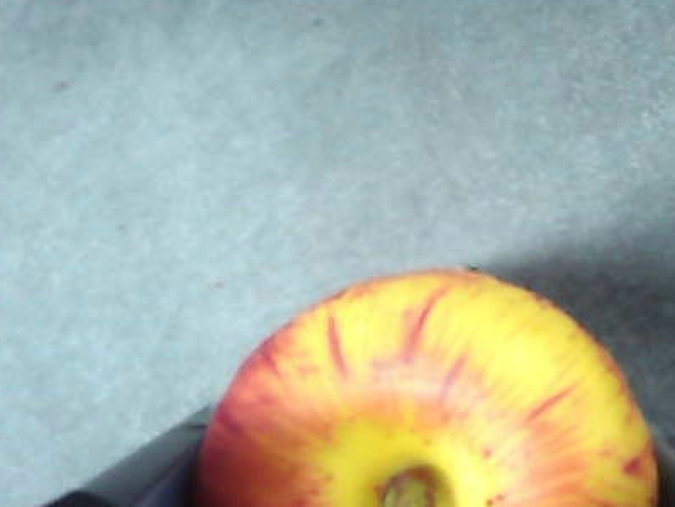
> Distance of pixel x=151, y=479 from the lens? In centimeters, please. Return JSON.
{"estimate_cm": 10.1}
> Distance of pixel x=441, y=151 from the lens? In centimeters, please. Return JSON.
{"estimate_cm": 16.2}
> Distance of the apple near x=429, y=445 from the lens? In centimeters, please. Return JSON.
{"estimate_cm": 9.4}
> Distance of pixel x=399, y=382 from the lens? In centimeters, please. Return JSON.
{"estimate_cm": 9.5}
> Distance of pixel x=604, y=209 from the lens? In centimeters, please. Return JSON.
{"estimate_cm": 15.3}
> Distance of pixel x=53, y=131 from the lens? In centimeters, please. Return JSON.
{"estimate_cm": 18.1}
